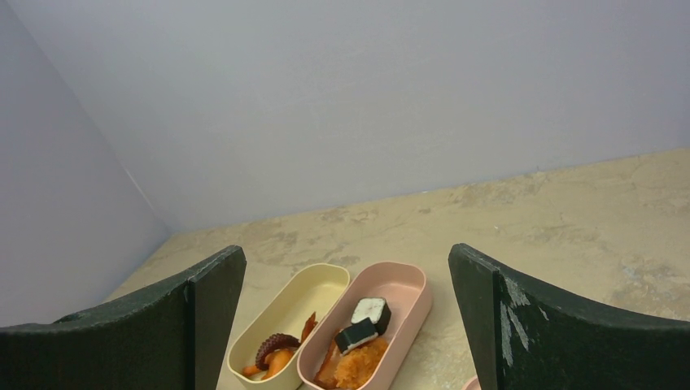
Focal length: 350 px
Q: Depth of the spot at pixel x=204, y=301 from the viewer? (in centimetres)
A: I'd estimate 10.6 cm.
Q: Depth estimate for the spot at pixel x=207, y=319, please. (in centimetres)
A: Depth: 10.9 cm.
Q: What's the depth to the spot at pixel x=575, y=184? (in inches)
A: The spot at pixel x=575, y=184 sits about 21.6 in away.
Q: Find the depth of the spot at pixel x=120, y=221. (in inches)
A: It's about 33.7 in away.
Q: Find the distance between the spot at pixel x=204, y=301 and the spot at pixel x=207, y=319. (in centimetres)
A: I get 0.7 cm.
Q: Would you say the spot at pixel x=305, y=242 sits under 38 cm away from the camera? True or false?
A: False
